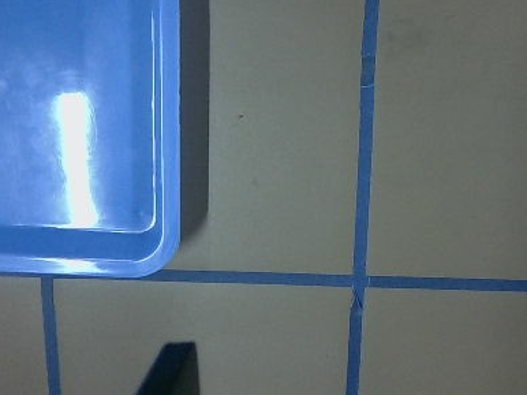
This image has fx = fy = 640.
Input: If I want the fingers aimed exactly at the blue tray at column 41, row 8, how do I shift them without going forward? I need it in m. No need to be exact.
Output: 0.23 m to the left; 0.11 m up
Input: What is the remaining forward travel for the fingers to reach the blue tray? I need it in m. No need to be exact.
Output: approx. 0.31 m
